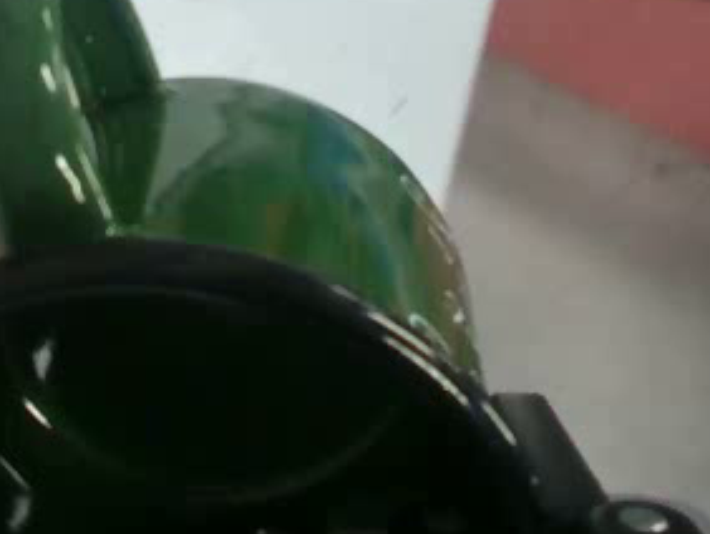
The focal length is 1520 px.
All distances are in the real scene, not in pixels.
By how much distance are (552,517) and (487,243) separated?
1.031 m

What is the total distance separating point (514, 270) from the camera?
1181mm

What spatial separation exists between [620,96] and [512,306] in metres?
0.219

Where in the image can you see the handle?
[51, 102]

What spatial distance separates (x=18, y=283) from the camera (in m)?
0.133

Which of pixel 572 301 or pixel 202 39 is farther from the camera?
pixel 572 301

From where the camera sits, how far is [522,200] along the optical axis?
1208 mm

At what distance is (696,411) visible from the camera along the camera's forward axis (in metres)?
1.229

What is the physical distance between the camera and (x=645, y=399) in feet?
3.956

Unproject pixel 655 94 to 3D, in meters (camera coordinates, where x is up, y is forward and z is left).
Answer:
(0.141, 1.257, -0.243)

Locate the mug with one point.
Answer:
(253, 205)

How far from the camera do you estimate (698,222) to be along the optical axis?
1.296 meters

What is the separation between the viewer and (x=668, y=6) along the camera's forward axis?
3.779 ft

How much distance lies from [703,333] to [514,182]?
0.200 m

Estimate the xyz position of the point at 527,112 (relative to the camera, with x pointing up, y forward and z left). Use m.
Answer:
(0.125, 1.240, -0.139)

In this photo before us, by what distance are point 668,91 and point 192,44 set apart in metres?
0.899

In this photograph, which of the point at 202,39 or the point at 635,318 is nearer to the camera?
the point at 202,39

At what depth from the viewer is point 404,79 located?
1.436 feet

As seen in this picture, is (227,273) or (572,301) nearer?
(227,273)
